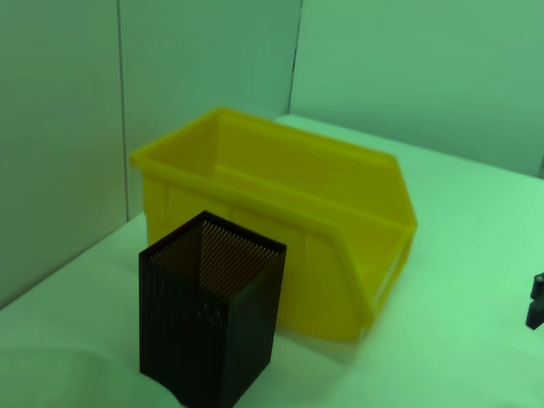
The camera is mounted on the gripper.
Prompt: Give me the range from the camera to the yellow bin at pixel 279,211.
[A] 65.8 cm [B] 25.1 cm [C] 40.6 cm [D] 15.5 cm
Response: C

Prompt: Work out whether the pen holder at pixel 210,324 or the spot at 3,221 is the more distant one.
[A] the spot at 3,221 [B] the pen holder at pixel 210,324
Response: A

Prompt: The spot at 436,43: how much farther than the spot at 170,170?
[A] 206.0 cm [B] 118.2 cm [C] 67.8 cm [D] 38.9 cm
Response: D

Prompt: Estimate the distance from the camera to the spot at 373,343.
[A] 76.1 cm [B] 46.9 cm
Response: B

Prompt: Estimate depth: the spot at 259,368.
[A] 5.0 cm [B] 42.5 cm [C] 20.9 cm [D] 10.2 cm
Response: B

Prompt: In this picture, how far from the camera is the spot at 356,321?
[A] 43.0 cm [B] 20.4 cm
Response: A

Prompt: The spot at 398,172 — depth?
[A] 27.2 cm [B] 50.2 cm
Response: B

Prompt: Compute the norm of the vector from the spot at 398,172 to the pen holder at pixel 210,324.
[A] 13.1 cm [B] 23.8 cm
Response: B

